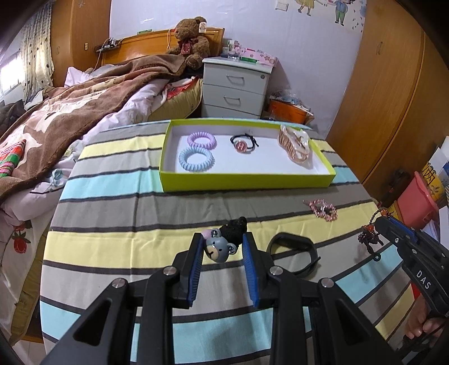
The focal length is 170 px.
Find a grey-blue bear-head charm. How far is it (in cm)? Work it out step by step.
Pixel: (219, 248)
Edges: (206, 240), (228, 255)
Span in pixels = sqrt((228 - 206)^2 + (255 - 240)^2) = 27 px
True span: about 1.8 cm
Distance = focal length * true span / span in pixels = 170 * 1.8 / 27 = 11.3 cm
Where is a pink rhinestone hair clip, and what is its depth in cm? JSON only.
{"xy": [322, 209], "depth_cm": 22.2}
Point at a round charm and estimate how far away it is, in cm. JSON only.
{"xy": [240, 146], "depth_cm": 28.5}
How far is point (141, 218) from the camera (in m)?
0.190
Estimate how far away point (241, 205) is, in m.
0.222
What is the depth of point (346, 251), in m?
0.187
